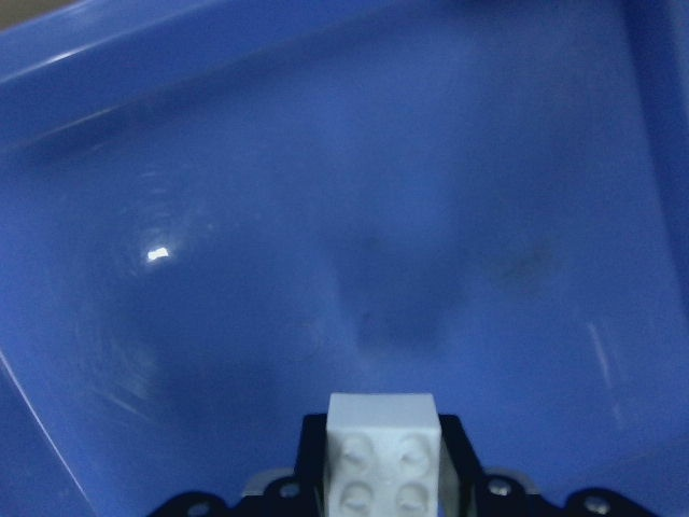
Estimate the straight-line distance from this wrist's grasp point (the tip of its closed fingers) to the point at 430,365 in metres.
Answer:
0.056

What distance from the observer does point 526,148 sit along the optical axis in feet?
0.628

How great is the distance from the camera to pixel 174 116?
0.600ft

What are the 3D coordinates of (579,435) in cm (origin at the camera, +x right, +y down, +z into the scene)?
(10.3, 7.8, 22.2)

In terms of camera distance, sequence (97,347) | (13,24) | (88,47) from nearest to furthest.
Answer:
(88,47) < (13,24) < (97,347)

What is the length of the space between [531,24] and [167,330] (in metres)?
0.181

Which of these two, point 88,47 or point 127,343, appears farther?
point 127,343

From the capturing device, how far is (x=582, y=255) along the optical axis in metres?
0.202

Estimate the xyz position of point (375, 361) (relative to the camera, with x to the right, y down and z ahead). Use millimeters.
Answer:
(12, 42, 208)

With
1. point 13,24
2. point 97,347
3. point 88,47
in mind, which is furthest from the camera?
point 97,347

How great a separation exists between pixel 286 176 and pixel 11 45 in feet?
0.304

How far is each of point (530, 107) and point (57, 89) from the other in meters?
0.162

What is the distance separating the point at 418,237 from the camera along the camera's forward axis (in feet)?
0.648

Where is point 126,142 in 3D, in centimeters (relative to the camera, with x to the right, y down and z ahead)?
(-8.1, -4.4, 18.4)

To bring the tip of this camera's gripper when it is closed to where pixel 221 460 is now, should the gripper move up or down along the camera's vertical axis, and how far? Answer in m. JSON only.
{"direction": "down", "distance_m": 0.029}

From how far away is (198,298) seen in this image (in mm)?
199

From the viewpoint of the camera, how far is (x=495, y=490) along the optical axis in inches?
4.35

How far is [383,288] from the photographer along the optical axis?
20.2cm

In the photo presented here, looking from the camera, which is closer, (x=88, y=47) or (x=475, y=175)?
(x=88, y=47)

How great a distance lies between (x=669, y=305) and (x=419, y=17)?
0.509 feet

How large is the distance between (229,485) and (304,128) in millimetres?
156

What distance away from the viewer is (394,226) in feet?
0.643

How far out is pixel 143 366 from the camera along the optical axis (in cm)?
20.5

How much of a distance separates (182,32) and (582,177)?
0.153m

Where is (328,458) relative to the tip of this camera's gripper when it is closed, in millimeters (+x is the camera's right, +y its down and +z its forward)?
(-17, -4, -25)

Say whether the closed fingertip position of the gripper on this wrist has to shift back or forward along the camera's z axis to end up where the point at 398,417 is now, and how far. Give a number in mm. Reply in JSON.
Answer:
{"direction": "back", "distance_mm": 21}

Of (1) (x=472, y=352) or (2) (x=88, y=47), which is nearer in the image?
(2) (x=88, y=47)
